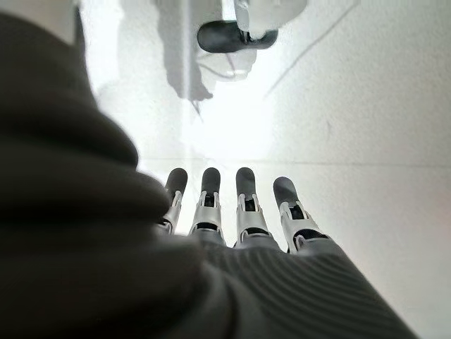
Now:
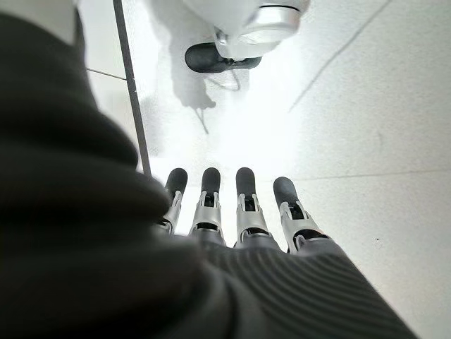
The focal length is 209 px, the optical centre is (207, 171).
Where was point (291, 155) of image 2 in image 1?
[244, 136]
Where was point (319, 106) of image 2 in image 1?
[274, 90]
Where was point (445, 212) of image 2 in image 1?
[381, 205]
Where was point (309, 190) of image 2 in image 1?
[259, 173]
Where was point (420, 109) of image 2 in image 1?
[368, 103]
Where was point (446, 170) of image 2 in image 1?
[386, 165]
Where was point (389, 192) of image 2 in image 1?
[332, 181]
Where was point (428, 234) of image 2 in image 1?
[365, 225]
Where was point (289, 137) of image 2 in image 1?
[243, 118]
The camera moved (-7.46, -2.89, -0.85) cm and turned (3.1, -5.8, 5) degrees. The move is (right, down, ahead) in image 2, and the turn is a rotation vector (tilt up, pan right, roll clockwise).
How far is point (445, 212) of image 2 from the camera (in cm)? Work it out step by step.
Same point in image 1: (381, 205)
Lens distortion: too large to triangulate
Depth by eye ≈ 54.7 cm
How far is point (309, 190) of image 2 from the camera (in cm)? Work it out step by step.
Same point in image 1: (259, 173)
Lens distortion: small
Without the rotation = (259, 173) rotated by (-3.1, 5.8, -5) degrees = (283, 179)
Disparity in x = 283 - 309 = -26 px
Pixels from centre = 283 - 207 = 76 px
Depth = (focal length · move right - pixels from centre · move ahead) / disparity = (209 · (-7.46) - 76 · (-0.85)) / (-26) = (-1559.14 - (-64.6)) / (-26) = -1494.54 / (-26) = 57.5 cm
